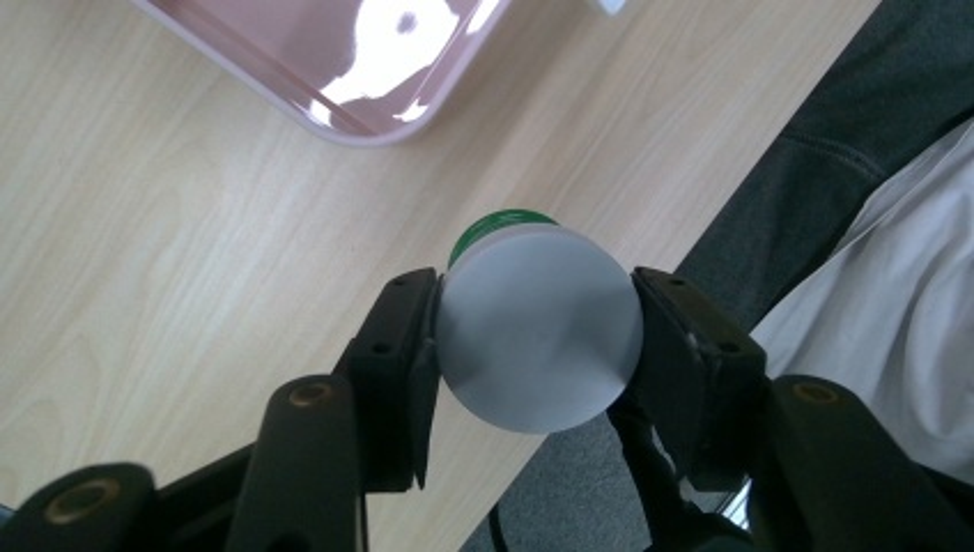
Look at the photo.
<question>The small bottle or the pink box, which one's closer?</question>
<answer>I'd say the small bottle.</answer>
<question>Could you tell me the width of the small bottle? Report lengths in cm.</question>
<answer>The small bottle: about 4.0 cm.</answer>
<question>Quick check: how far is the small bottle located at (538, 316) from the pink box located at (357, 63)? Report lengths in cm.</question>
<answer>I'd say 20.7 cm.</answer>
